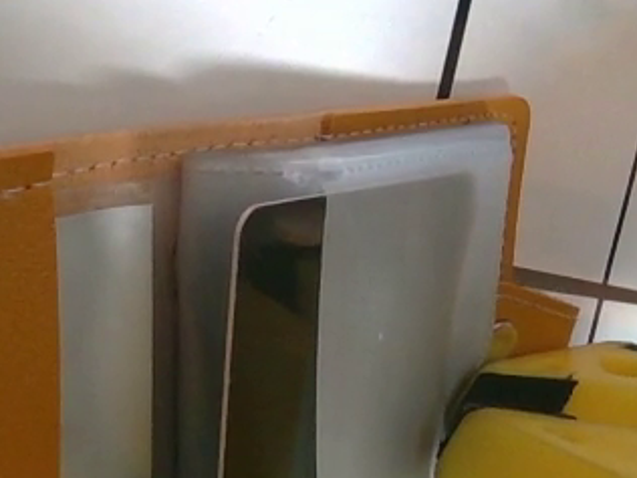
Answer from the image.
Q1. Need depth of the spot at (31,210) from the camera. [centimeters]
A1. 6.7

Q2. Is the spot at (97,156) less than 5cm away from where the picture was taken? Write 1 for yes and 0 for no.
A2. 0

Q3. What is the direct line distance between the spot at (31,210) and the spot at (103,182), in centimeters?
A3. 1.0

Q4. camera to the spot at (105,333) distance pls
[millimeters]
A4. 79

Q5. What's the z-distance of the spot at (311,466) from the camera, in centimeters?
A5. 9.8

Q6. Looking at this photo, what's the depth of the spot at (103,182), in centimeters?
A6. 7.6

